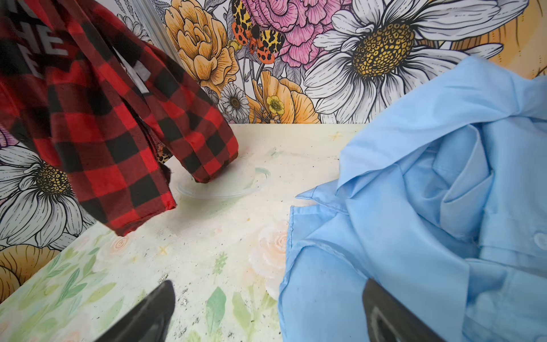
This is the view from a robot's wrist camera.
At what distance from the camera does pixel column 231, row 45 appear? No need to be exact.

About 53 cm.

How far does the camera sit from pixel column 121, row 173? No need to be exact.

Close to 28 cm.

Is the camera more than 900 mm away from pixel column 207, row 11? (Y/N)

N

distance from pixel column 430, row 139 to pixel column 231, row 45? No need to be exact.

They're about 53 cm apart.

